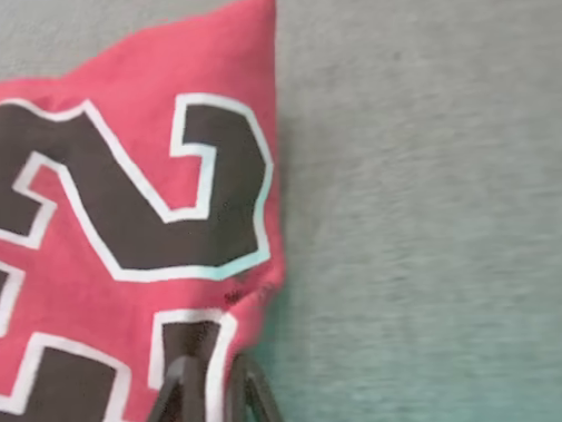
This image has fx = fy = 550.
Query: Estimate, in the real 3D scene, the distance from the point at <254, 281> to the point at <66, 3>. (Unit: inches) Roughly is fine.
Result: around 7 inches
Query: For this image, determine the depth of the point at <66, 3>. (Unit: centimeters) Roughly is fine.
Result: around 23 centimeters
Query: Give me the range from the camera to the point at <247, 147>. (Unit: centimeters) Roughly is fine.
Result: around 12 centimeters
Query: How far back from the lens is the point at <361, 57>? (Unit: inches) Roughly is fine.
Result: around 6 inches
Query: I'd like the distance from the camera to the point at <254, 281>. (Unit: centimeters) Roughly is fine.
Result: around 11 centimeters
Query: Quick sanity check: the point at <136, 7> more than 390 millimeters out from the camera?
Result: no
